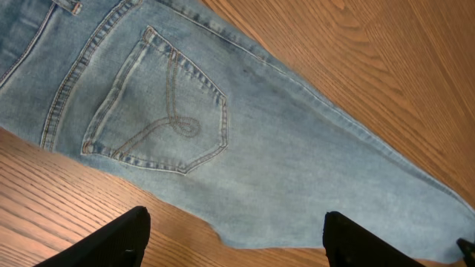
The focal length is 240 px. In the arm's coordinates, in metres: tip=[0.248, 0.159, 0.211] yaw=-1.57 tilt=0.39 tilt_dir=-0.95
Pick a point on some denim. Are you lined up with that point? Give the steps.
Denim: pixel (144, 91)
Where the gripper would land: (180, 122)
Offset right in the picture ≈ -0.040 m
Offset up in the picture ≈ 0.039 m
Picture right, in the arm's axes = (cos(yaw), sin(yaw)) = (cos(-1.57), sin(-1.57)) = (0.001, -1.000)
Picture up, in the arm's axes = (-sin(yaw), cos(yaw)) = (1.000, 0.001)
Move = offset right × picture right + offset up × picture up = -0.040 × (0.001, -1.000) + 0.039 × (1.000, 0.001) = (0.039, 0.040) m
Target = tip + move = (0.248, 0.159) + (0.039, 0.040) = (0.287, 0.199) m
Length of the move = √(0.039² + 0.040²) = 0.056 m
Lined up (within 0.02 m)? 0.056 ≥ 0.02, so no
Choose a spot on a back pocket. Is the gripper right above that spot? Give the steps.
Back pocket: pixel (157, 129)
Where the gripper would land: (180, 122)
Offset right in the picture ≈ -0.028 m
Offset up in the picture ≈ -0.007 m
Picture right, in the arm's axes = (cos(yaw), sin(yaw)) = (cos(-1.57), sin(-1.57)) = (0.001, -1.000)
Picture up, in the arm's axes = (-sin(yaw), cos(yaw)) = (1.000, 0.001)
Move = offset right × picture right + offset up × picture up = -0.028 × (0.001, -1.000) + (-0.007) × (1.000, 0.001) = (-0.007, 0.028) m
Target = tip + move = (0.248, 0.159) + (-0.007, 0.028) = (0.241, 0.187) m
Length of the move = √((-0.007)² + 0.028²) = 0.029 m
Lined up (within 0.02 m)? 0.029 ≥ 0.02, so no
